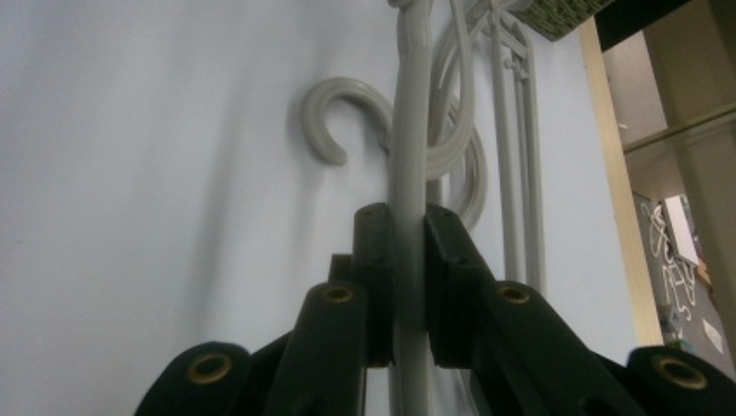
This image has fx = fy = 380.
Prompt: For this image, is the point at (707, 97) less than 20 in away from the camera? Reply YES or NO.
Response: NO

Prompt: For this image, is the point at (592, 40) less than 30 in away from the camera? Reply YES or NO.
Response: YES

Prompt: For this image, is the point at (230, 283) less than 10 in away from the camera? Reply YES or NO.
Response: YES

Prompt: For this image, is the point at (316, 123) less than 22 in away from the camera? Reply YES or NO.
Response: YES

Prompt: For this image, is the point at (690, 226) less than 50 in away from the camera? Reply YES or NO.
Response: NO

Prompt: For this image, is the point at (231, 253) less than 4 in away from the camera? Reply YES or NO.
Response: NO

